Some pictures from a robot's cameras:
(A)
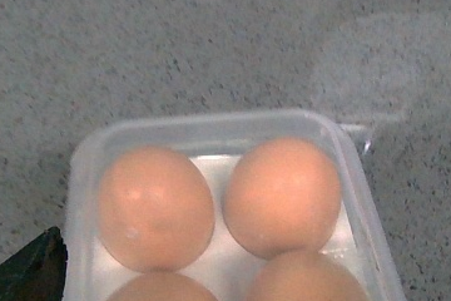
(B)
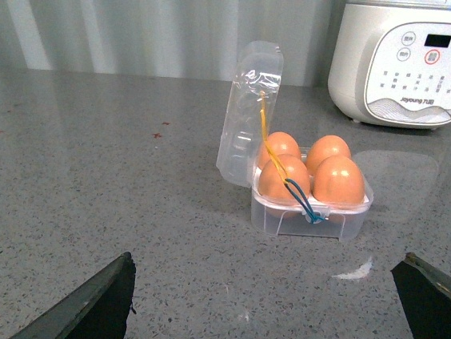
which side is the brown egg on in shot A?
left
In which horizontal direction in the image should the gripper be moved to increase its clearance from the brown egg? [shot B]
left
